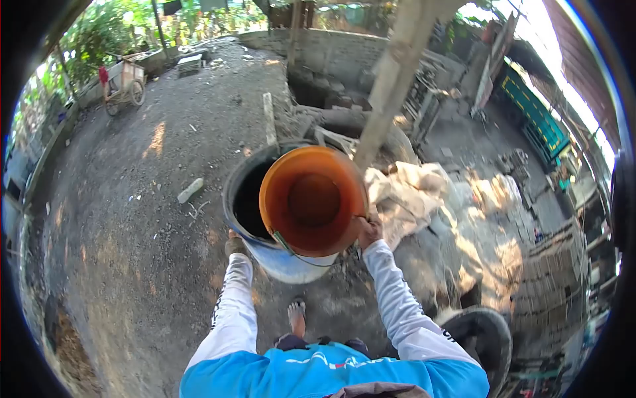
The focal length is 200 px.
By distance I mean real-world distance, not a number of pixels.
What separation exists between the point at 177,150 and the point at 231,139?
65.2 centimetres

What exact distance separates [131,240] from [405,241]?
8.678ft

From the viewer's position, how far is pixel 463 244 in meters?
2.180

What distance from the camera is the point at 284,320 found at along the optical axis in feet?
3.813

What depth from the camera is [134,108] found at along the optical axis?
1.889 meters

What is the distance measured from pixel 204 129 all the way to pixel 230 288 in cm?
216.2

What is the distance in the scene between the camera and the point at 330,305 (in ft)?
4.180

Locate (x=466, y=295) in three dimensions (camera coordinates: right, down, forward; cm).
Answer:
(196.6, 123.1, 190.0)

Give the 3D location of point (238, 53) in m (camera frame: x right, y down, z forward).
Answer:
(-1.611, -3.069, 3.198)

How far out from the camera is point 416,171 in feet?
5.966

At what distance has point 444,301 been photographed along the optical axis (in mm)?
1476

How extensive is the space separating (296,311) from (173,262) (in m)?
1.062

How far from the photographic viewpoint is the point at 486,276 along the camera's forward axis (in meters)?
1.997

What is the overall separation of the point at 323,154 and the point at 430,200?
4.495 feet

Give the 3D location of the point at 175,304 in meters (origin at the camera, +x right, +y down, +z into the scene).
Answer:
(-1.066, 0.785, 1.129)

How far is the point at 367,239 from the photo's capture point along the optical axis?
484 millimetres

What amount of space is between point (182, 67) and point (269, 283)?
4.116 m

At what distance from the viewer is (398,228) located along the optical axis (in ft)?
5.144
